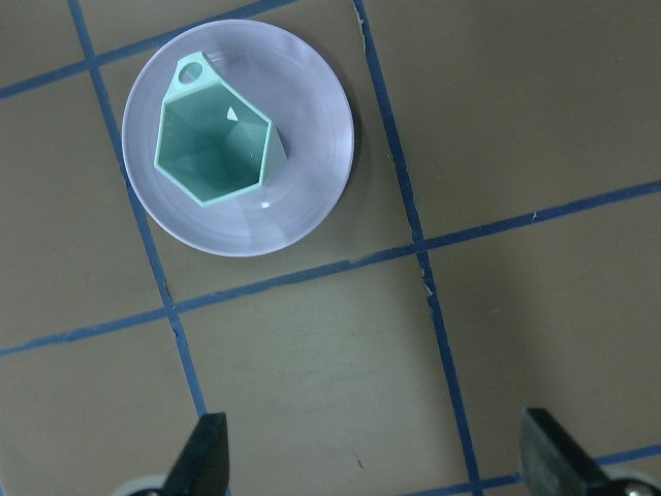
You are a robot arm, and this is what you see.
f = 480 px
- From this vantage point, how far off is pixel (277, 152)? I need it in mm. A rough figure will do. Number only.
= 371
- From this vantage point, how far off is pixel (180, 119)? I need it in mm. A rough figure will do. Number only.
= 349
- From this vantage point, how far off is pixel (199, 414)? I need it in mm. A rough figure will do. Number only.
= 472
